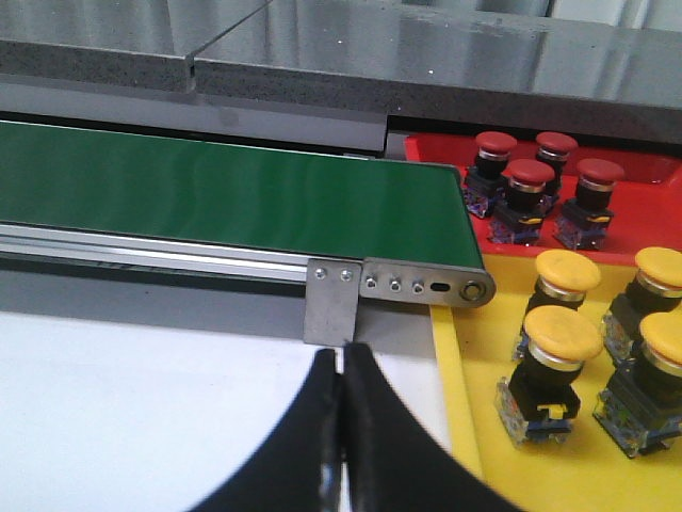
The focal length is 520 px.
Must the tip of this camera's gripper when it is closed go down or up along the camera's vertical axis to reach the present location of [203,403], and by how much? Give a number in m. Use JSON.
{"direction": "down", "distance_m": 0.060}

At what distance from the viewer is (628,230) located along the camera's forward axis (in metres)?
0.52

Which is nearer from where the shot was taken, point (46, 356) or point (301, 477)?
point (301, 477)

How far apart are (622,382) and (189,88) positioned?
1.678 feet

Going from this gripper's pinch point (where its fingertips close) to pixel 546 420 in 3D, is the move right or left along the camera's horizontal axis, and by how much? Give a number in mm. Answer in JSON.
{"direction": "right", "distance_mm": 106}

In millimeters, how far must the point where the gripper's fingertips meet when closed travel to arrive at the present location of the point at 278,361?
227

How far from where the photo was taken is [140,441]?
0.28 m

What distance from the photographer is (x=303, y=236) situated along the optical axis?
0.33 meters

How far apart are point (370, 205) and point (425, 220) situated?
0.04m

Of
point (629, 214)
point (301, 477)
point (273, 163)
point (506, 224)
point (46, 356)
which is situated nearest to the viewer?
point (301, 477)

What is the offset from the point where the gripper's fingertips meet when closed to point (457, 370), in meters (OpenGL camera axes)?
(0.067, -0.042, -0.192)

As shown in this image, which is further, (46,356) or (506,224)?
(506,224)

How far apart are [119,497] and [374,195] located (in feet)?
0.81

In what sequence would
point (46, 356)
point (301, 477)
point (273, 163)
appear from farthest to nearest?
1. point (273, 163)
2. point (46, 356)
3. point (301, 477)

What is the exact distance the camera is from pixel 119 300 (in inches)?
14.68

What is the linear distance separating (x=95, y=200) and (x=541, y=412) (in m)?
0.30

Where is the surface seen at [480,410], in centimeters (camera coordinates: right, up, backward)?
(8.5, -9.9, -31.3)

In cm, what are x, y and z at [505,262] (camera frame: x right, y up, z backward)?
(13.1, -1.5, -40.9)

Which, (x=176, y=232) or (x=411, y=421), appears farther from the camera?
(x=176, y=232)

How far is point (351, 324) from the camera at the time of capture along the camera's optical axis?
0.34m

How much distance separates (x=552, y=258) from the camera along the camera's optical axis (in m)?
0.32

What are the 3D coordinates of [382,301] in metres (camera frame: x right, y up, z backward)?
(0.034, -0.043, -0.395)

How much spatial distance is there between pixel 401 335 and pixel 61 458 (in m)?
0.21

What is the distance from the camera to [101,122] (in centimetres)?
63.9

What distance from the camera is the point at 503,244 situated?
418 mm

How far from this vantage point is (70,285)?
38.3 cm

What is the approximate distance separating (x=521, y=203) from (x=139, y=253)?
0.990ft
